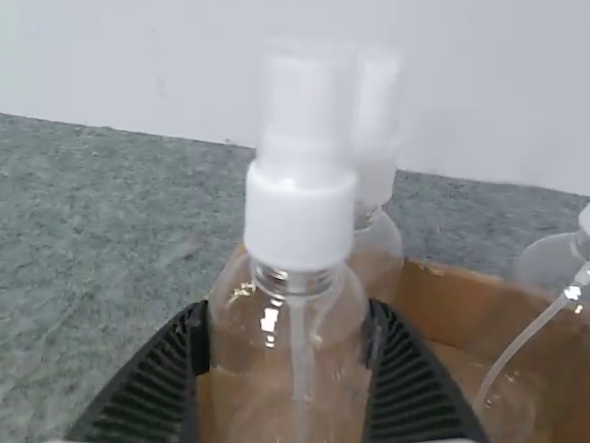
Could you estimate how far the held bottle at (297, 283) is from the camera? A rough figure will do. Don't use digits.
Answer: ninety-eight millimetres
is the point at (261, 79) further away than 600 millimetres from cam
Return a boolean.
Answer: false
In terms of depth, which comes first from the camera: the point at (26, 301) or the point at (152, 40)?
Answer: the point at (26, 301)
